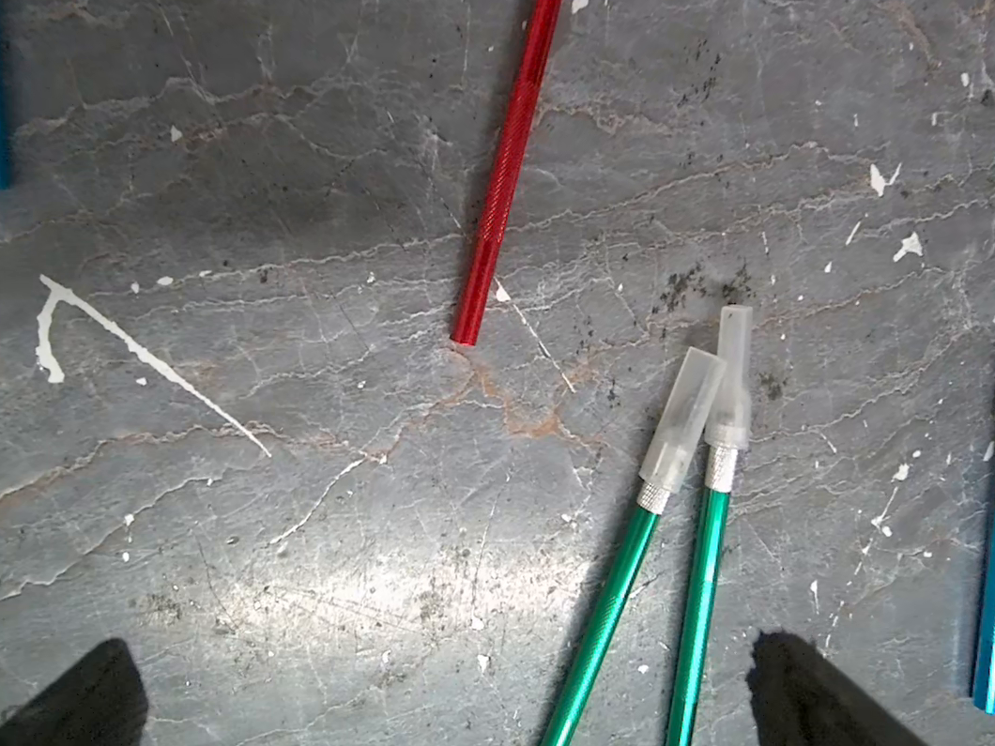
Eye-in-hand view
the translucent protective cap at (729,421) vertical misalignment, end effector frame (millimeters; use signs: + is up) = -20
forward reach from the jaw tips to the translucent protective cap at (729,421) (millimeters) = 95
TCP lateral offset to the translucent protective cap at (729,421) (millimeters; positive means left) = -84
